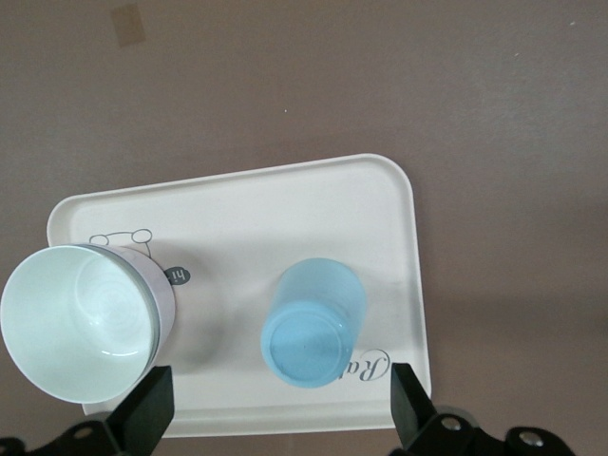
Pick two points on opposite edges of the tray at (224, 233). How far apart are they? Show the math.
Actual size ≈ 22.3 cm
Edge pixels: (224, 175), (262, 433)
Size in the image = √((262 - 224)² + (433 - 175)²) = 261 px
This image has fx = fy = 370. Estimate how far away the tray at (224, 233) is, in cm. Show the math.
Depth = focal length × actual size / size in the image = 370 × 22.3 / 261 = 31.6 cm
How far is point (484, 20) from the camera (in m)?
0.261
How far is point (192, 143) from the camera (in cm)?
29.9
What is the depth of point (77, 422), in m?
0.347
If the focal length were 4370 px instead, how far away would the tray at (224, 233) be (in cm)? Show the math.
Depth = focal length × actual size / size in the image = 4370 × 22.3 / 261 = 373.4 cm
